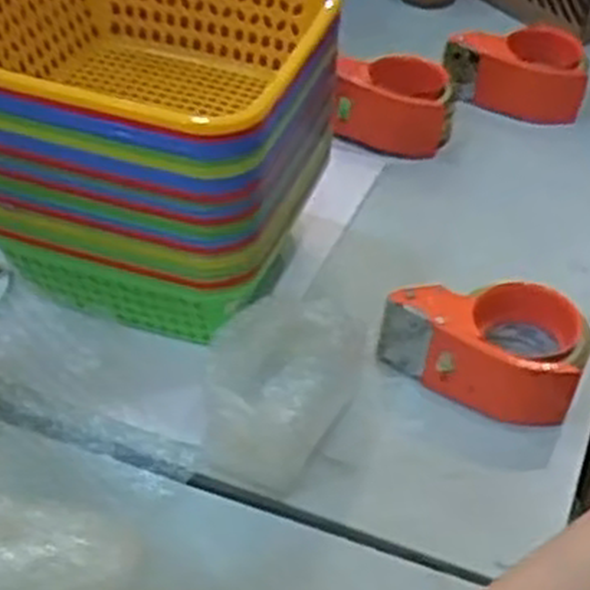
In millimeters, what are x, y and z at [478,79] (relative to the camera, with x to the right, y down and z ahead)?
(194, -227, 1020)

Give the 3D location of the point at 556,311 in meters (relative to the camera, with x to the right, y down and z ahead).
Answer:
(0.196, 0.012, 0.713)

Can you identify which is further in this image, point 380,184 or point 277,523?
point 380,184

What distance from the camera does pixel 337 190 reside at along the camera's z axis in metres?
0.902

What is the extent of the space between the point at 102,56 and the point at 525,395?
0.412 meters

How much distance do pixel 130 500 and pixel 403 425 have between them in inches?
7.89

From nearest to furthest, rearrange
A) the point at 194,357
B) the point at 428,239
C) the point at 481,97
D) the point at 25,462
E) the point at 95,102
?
the point at 95,102
the point at 25,462
the point at 194,357
the point at 428,239
the point at 481,97

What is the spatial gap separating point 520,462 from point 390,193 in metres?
0.329

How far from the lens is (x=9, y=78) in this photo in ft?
1.918

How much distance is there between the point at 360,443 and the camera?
0.671 metres

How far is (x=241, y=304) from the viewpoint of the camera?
0.683m

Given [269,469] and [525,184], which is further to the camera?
[525,184]

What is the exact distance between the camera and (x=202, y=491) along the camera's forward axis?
0.636m

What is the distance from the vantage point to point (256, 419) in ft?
2.009

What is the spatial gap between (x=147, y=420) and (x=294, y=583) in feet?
0.518

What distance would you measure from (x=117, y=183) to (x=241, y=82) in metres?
0.184

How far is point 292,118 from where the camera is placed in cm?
63.6

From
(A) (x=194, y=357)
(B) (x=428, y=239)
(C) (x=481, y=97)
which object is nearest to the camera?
(A) (x=194, y=357)

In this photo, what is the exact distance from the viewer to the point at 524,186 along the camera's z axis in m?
0.938

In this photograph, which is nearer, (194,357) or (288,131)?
(288,131)

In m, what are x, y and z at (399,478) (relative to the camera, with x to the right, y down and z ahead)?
(0.071, 0.126, 0.653)

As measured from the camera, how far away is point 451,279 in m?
0.836

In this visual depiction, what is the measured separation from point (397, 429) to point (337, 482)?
69 mm
